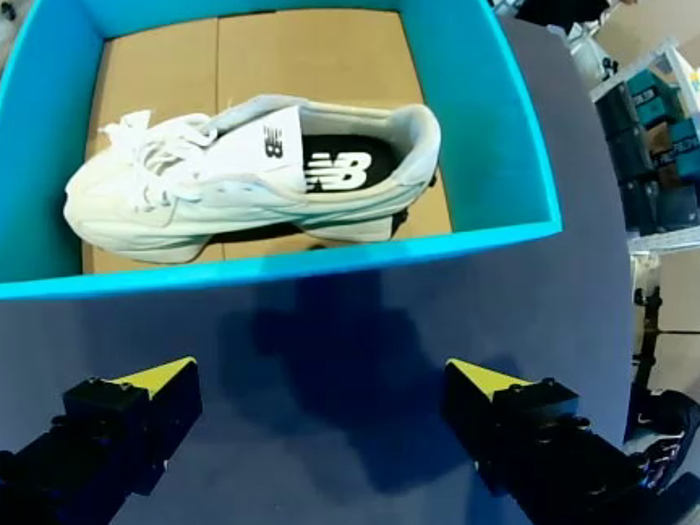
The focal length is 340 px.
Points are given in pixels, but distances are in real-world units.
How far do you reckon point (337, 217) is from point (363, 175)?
Approx. 57 millimeters.
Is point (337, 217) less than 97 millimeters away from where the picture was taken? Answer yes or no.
No.
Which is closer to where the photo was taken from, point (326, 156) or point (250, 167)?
Point (250, 167).
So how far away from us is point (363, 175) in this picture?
Approx. 255 millimeters.
